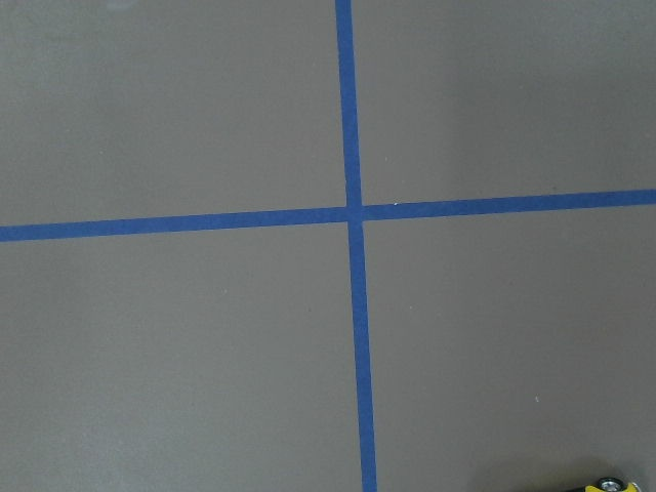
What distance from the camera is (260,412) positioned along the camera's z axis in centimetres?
32.7

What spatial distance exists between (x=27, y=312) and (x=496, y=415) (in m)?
0.329

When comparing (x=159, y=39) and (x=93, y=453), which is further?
(x=93, y=453)

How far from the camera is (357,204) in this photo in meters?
0.317

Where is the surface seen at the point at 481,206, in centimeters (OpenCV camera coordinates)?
(10.2, -2.8, 31.6)

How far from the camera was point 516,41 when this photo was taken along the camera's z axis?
0.308m

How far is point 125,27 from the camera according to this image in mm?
311

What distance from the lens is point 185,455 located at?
1.084 feet

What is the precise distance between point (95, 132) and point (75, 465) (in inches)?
9.10

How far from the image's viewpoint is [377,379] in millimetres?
325

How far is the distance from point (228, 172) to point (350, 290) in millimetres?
113

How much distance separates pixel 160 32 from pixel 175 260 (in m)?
0.150

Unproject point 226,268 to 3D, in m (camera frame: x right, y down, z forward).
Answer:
(-0.069, 0.014, 0.321)

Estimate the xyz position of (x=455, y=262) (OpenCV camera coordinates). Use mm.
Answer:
(85, 10, 318)

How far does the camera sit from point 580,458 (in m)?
0.326

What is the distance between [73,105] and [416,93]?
227 mm

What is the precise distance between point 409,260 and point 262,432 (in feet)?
0.508

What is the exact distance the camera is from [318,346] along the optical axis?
0.324 m

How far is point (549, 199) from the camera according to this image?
0.315 meters
